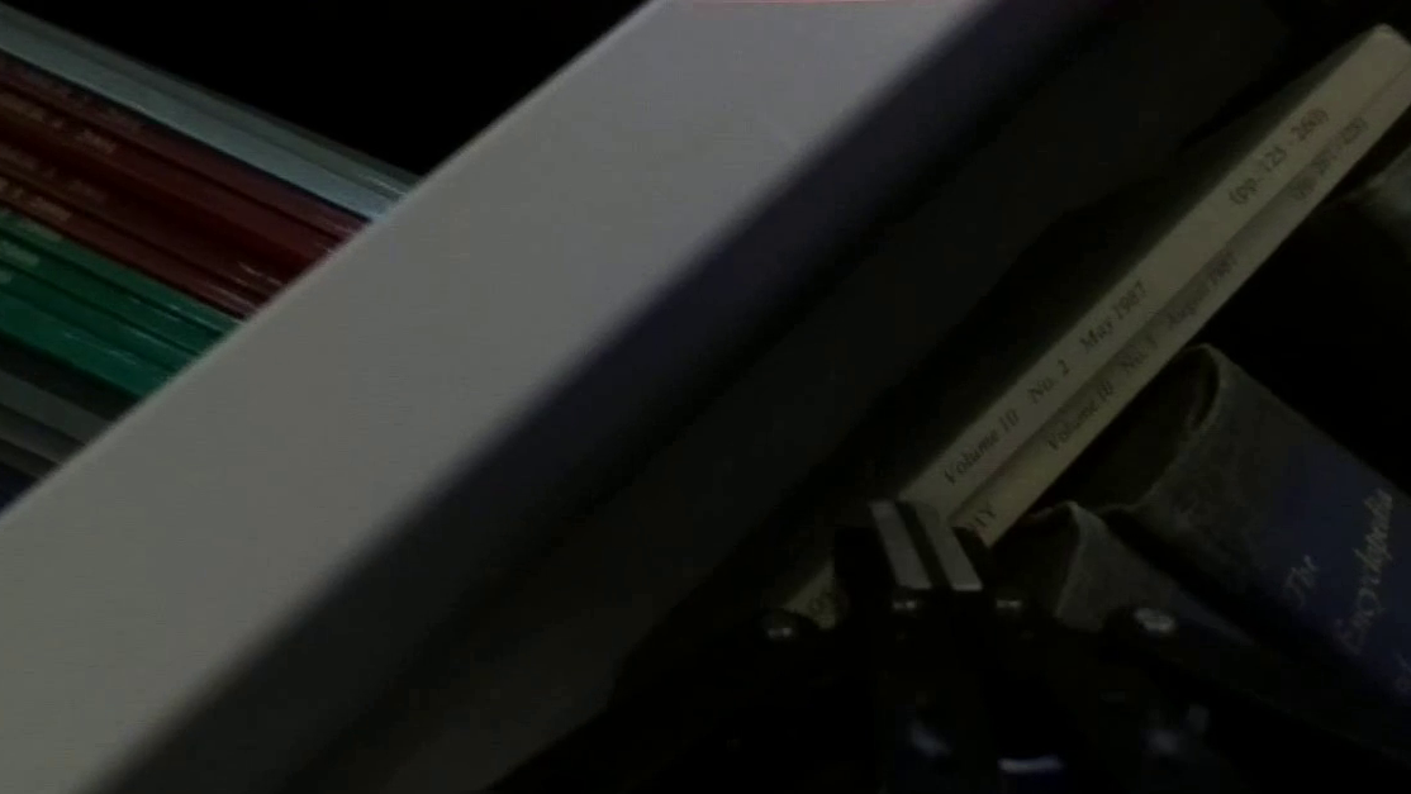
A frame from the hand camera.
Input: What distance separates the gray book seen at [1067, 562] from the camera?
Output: ~15.4 cm
